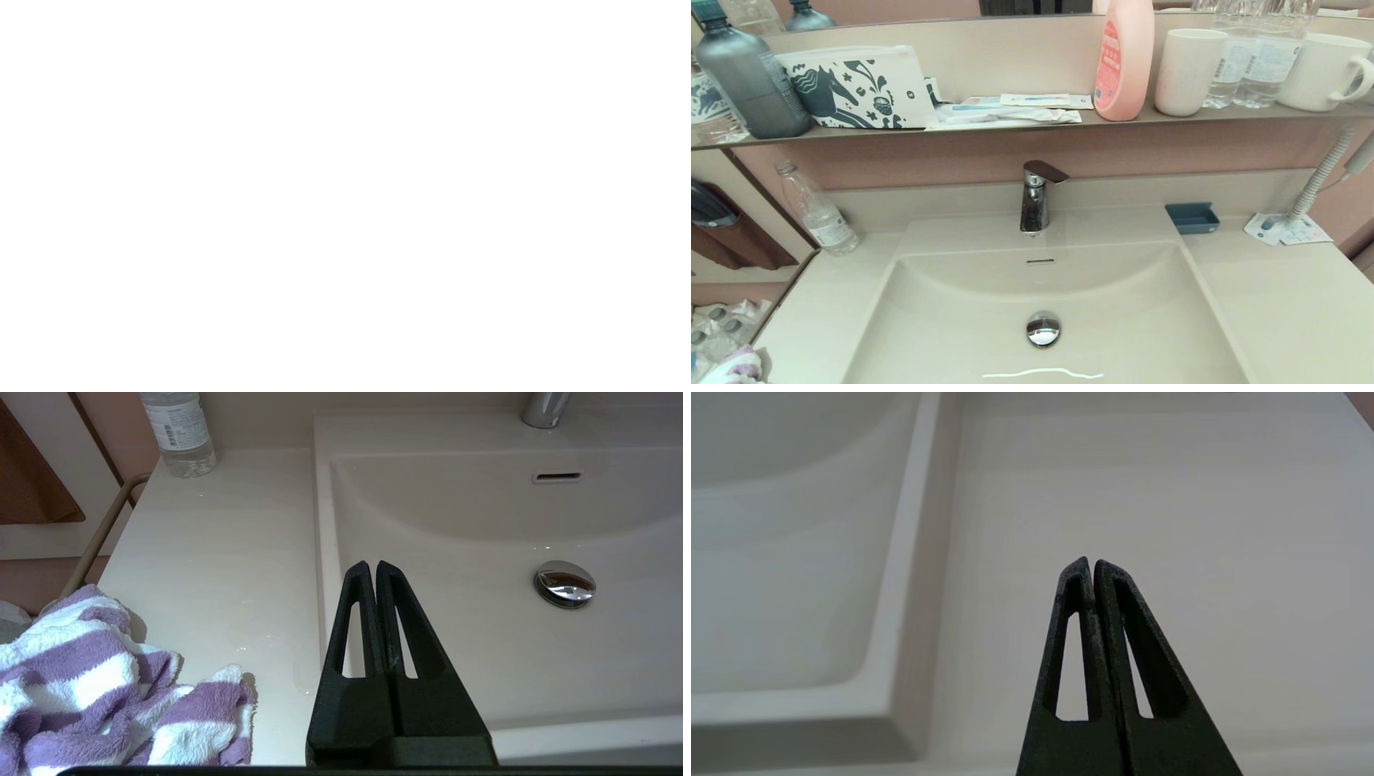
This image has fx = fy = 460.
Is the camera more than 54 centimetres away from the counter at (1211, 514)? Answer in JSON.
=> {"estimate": false}
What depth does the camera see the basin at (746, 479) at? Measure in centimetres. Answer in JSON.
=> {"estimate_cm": 45.5}
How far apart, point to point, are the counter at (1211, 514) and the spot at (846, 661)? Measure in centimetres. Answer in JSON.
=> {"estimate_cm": 28.3}
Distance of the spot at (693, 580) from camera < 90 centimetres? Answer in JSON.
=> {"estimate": true}
